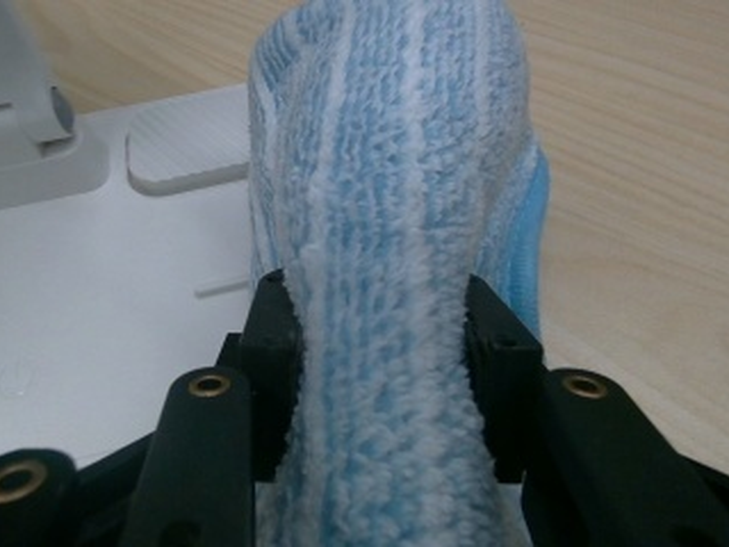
is the spot at pixel <372, 445> nearer to camera compared to the spot at pixel <584, 286>
Return a boolean.
True
camera to the folded blue-and-white striped cloth at <399, 169> distance pls
(Unit: cm) Just the number.
7.6
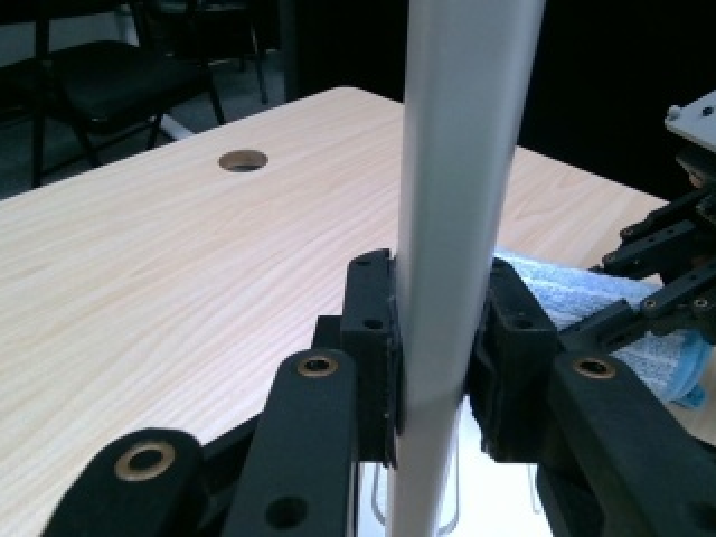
is the spot at pixel <305, 215> nearer to camera compared to the cloth at <562, 294>
Return a boolean.
False
camera to the spot at pixel <283, 269> distance pls
(Unit: cm) Just the number.
37.3
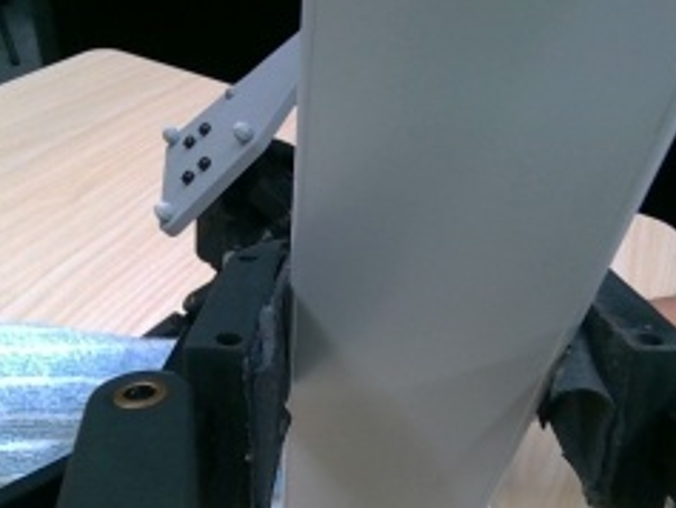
is the spot at pixel <67, 500> nearer to camera compared to the cloth at <29, 383>
Return a boolean.
True
camera to the spot at pixel <363, 35> distance pls
(Unit: cm) Just the number.
6.5
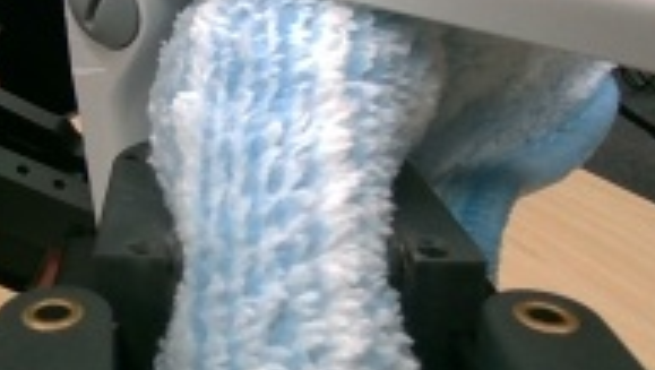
is the blue fluffy duster at <283, 252> nearer to camera compared to the spot at pixel <527, 249>
Return a boolean.
True
camera to the spot at pixel <215, 32> distance pls
(Unit: cm) Just the number.
8.4
